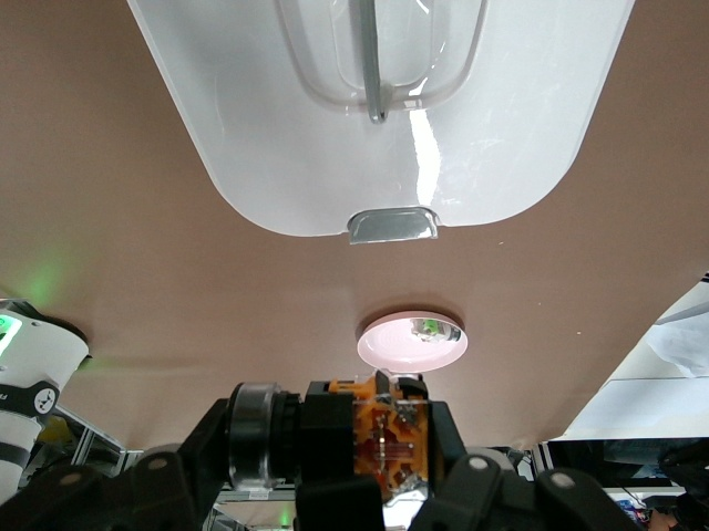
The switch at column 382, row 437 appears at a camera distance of 13.8 cm.
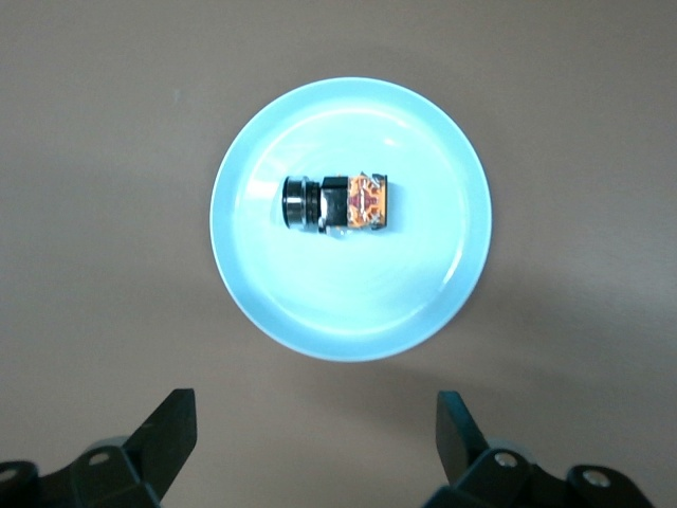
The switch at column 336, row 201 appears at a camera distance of 25.8 cm.
